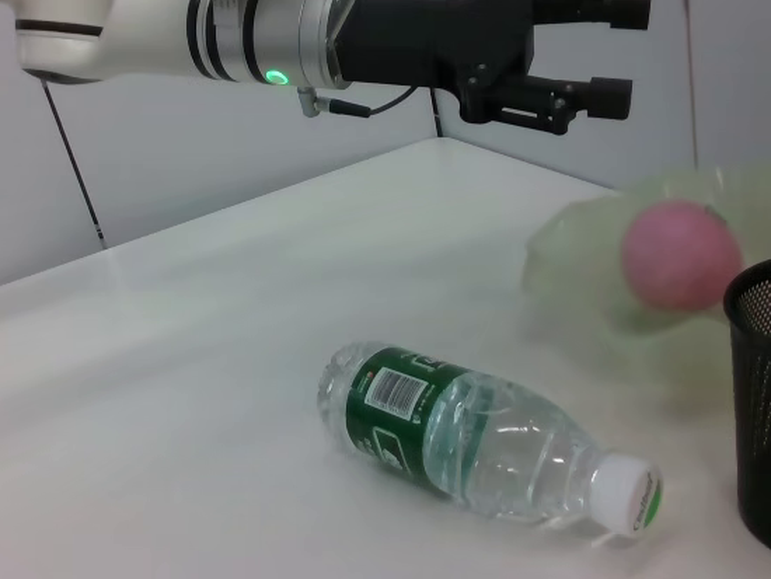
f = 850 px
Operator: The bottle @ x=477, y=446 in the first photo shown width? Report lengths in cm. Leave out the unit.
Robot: 6.5
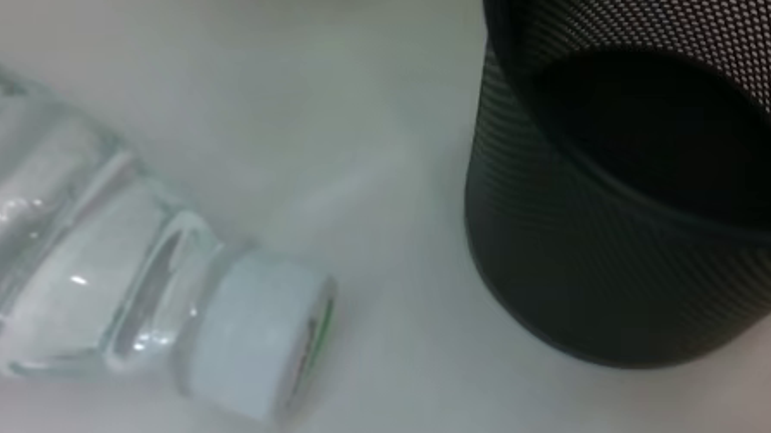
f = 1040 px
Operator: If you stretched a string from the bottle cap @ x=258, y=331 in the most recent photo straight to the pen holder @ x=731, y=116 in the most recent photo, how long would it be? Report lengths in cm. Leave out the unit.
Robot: 13.0
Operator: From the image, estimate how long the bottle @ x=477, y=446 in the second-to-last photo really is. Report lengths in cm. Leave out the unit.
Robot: 18.5
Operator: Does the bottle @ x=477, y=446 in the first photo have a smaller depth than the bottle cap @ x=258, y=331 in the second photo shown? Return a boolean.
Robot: false
